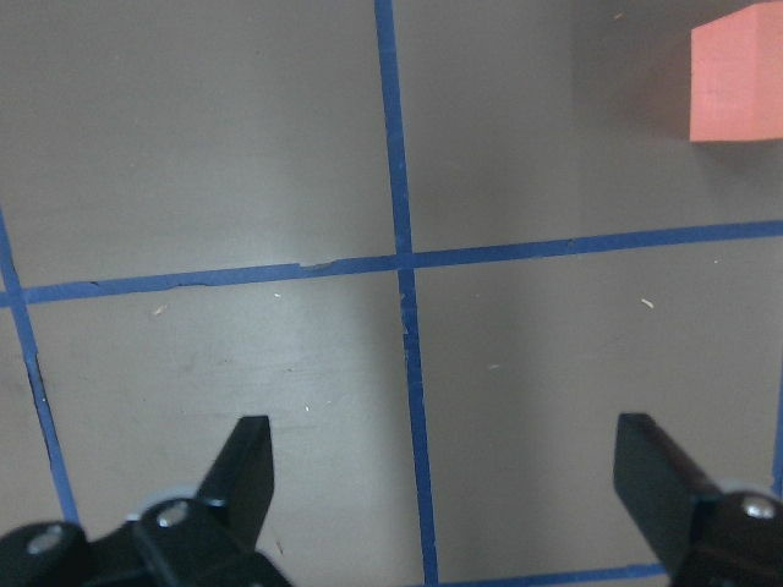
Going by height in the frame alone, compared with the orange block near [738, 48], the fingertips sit lower.
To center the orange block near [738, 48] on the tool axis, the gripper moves 15.1 cm to the right and 13.0 cm up.
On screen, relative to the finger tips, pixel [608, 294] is higher.
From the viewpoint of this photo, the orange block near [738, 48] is 28.1 cm away.
